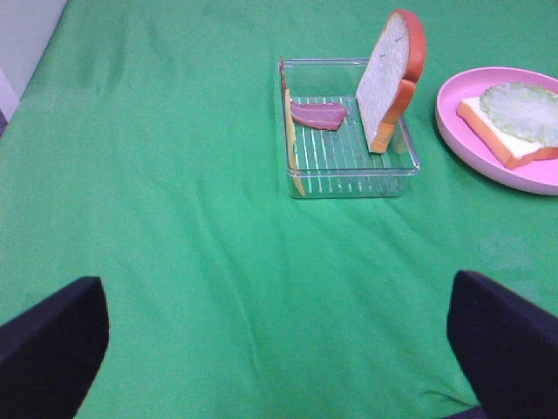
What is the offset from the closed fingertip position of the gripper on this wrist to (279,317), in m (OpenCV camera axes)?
(0.002, 0.078, 0.251)

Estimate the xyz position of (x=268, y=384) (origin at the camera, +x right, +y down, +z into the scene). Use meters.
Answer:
(-0.007, 0.150, 0.336)

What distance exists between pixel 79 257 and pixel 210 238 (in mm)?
121

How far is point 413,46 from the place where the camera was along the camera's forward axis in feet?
1.374

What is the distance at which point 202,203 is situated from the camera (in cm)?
44.9

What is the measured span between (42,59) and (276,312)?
49.0cm

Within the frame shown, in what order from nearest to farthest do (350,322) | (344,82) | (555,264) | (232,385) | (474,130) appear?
1. (232,385)
2. (350,322)
3. (555,264)
4. (474,130)
5. (344,82)

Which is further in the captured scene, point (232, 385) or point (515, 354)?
point (232, 385)

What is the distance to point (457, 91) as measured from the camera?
0.563 m

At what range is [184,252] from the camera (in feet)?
1.346

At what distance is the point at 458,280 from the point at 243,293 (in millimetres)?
288

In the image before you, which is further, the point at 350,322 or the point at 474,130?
the point at 474,130

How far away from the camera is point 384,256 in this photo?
1.361 ft

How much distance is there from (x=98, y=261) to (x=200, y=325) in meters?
0.117

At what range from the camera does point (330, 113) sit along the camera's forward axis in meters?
0.545

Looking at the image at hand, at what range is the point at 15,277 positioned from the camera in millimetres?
388

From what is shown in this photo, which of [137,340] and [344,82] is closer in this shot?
[137,340]

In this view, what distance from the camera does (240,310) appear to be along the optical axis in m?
0.375

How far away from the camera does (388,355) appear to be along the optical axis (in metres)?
0.354

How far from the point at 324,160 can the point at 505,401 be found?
0.408m

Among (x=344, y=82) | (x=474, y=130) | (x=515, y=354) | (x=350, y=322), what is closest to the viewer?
(x=515, y=354)

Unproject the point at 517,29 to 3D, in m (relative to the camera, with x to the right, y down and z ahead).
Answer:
(0.387, -0.260, 0.700)

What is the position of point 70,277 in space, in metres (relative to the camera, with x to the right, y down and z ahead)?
(-0.186, 0.078, 0.390)

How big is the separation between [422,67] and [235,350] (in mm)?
314

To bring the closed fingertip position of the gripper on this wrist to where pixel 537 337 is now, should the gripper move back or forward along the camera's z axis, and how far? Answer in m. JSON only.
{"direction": "back", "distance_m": 0.036}

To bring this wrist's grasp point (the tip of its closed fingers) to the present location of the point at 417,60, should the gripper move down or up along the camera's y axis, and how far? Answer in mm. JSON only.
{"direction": "up", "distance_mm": 157}

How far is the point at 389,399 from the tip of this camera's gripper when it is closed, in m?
0.262
